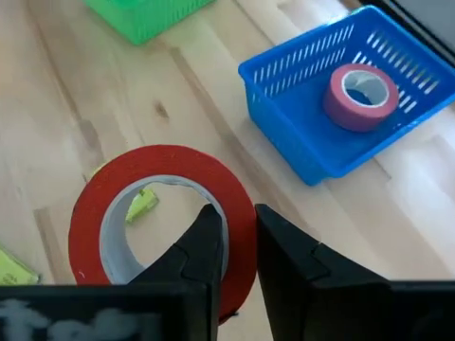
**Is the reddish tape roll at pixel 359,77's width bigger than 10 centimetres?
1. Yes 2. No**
2.

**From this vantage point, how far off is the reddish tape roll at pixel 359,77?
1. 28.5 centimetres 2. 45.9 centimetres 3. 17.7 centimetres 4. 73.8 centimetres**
1.

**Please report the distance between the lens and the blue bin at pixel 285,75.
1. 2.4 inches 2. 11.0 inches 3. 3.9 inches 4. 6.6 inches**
2.

